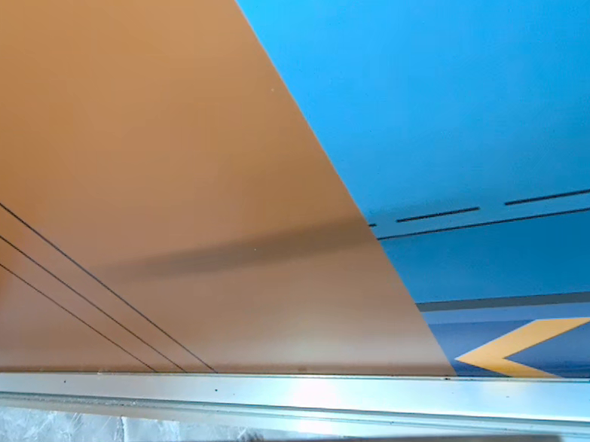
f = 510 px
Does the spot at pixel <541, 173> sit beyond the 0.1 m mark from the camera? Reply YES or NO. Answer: YES
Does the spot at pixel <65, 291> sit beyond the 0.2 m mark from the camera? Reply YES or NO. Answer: YES
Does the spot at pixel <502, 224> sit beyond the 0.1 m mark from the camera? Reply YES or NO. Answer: YES
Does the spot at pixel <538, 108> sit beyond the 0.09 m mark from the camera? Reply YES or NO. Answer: YES
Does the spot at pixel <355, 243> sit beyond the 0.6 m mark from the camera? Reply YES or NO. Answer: NO
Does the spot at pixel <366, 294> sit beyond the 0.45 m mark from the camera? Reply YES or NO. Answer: NO
